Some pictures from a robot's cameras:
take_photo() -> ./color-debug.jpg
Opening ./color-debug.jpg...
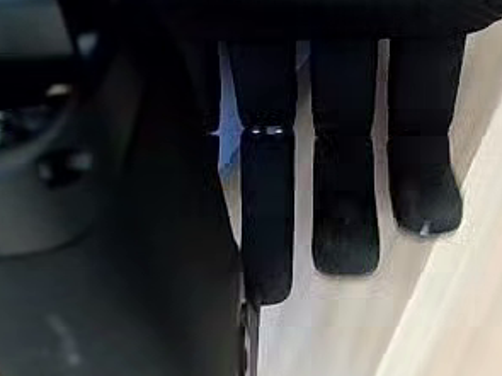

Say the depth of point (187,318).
Approx. 0.072 meters.
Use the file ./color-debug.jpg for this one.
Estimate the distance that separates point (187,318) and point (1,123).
Approx. 0.036 meters.
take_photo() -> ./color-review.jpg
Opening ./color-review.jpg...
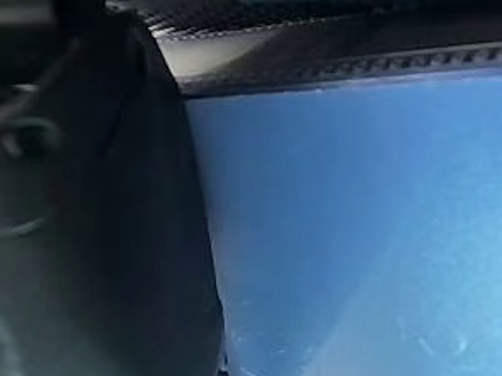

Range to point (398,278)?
Approx. 0.065 meters.
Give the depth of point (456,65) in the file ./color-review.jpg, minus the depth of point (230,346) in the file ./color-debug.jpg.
-0.036 meters.
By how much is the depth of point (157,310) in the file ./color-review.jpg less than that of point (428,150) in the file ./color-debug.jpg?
0.056 meters.
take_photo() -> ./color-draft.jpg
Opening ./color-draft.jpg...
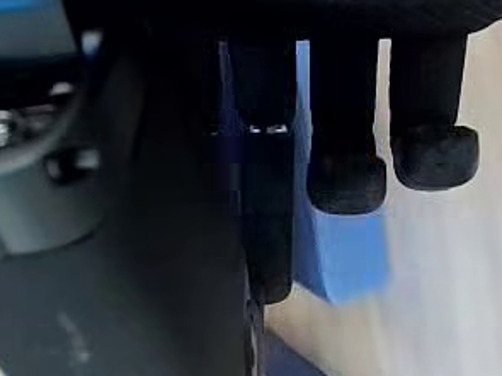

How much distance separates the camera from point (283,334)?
Approx. 0.390 meters.
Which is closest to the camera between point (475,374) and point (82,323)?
Point (82,323).
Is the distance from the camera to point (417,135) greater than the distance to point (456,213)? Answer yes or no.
No.
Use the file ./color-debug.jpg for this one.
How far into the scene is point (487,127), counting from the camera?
Approx. 0.123 meters.
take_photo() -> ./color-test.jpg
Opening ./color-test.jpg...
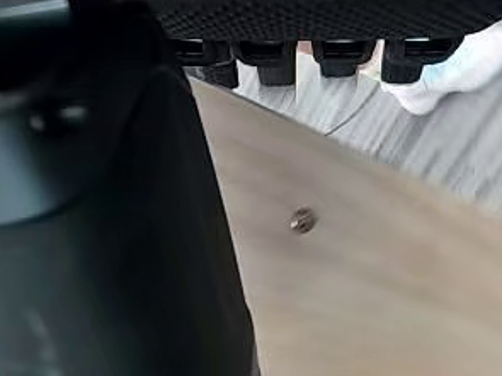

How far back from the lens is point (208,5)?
Approx. 0.068 meters.
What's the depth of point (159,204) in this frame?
Approx. 0.064 meters.
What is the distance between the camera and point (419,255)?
Approx. 0.204 meters.
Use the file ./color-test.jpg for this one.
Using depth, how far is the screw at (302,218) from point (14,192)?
Approx. 0.140 meters.
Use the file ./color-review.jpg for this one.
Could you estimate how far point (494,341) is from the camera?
Approx. 0.062 meters.
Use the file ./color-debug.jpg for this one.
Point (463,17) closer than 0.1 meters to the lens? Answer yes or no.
Yes.
